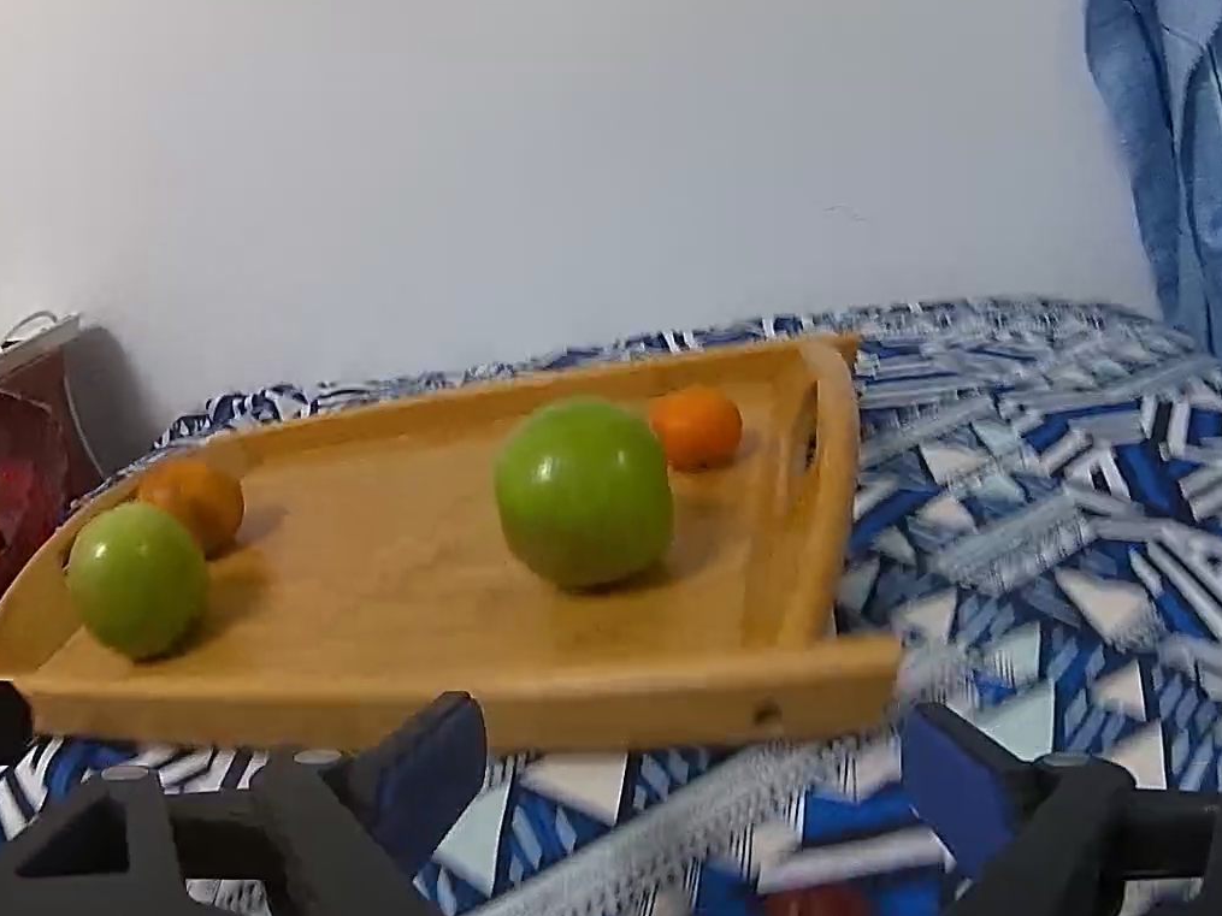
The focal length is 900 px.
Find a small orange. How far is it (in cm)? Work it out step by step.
Location: (696, 424)
Endpoints: (685, 389), (711, 467)
Span in pixels = sqrt((711 - 685)^2 + (467 - 389)^2) = 82 px
Real span ≈ 3.2 cm
Distance = focal length * real span / span in pixels = 900 * 3.2 / 82 = 35.1 cm
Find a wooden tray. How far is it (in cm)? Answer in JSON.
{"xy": [369, 586], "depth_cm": 31.6}
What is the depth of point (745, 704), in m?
0.207
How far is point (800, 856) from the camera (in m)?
0.187
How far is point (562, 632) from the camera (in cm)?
26.7
